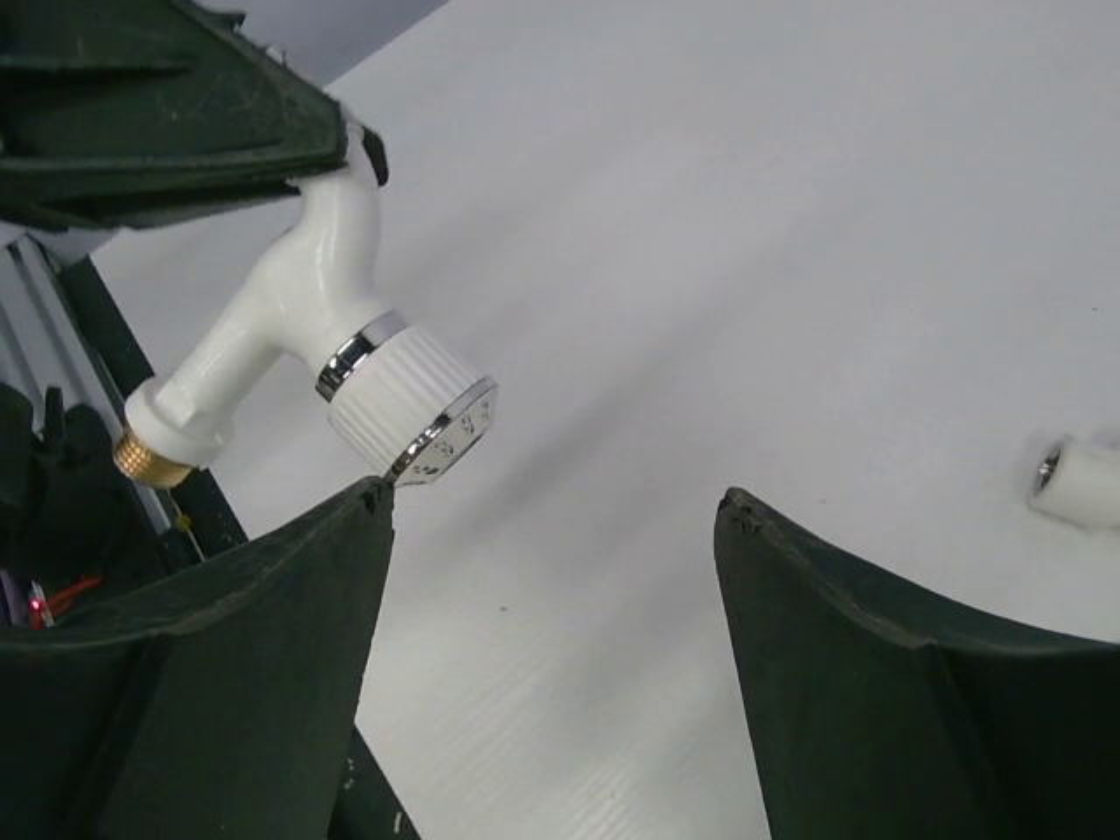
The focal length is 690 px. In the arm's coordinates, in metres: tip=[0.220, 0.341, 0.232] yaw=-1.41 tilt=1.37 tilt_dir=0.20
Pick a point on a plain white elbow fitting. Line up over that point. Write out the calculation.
Plain white elbow fitting: at (1075, 490)
Going straight down, the gripper lands at: (643, 658)
Gap right in the picture ≈ 0.196 m
Gap up in the picture ≈ 0.058 m
Picture right, in the arm's axes = (cos(yaw), sin(yaw)) = (cos(-1.41), sin(-1.41)) = (0.160, -0.987)
Picture up, in the arm's axes = (-sin(yaw), cos(yaw)) = (0.987, 0.160)
Move = gap right · picture right + gap up · picture up = 0.196 · (0.160, -0.987) + 0.058 · (0.987, 0.160) = (0.089, -0.184) m
New position = tip + move = (0.220, 0.341) + (0.089, -0.184) = (0.309, 0.157) m
Distance to move = √(0.089² + (-0.184)²) = 0.204 m
Already lined up (within 0.02 m)? 0.204 ≥ 0.02, so no
